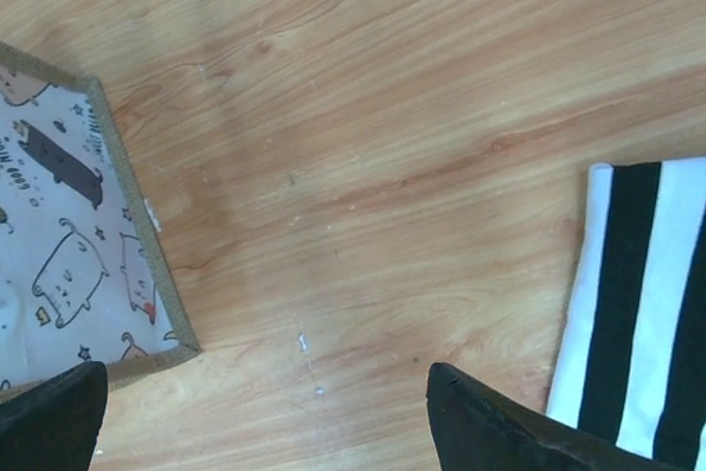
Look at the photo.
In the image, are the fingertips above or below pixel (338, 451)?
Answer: Above.
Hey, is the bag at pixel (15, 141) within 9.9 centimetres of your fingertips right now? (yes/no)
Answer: No.
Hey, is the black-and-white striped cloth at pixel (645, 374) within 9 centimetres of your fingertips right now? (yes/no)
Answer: No.
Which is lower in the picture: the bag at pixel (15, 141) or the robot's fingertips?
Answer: The robot's fingertips.
